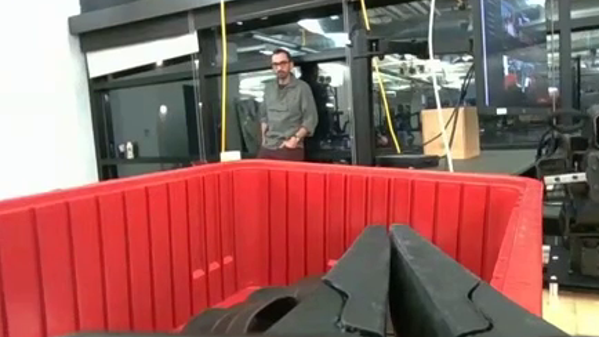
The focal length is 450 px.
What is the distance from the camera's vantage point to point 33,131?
15.588ft

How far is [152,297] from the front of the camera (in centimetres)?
55.9

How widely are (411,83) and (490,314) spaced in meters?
3.58

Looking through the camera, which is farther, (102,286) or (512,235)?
(102,286)

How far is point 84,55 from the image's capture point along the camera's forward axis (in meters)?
5.39

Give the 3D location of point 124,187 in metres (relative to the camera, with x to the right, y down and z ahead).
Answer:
(-0.192, 0.021, 0.518)

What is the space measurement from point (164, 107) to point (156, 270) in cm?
479.4

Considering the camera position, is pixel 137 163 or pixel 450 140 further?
pixel 137 163

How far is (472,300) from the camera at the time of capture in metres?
0.07

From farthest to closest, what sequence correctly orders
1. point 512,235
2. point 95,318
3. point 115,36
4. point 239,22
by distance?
1. point 115,36
2. point 239,22
3. point 95,318
4. point 512,235

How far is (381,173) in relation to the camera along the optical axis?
1.983ft

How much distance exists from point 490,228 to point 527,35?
861mm

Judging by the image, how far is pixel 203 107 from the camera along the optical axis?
15.731ft

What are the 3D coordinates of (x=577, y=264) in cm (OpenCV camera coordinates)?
(44.2, 15.3, 66.3)

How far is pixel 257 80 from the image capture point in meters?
4.53

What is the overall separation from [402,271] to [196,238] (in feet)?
1.85

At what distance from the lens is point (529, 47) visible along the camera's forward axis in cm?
116.8

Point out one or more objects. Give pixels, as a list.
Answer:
- person [289, 111]
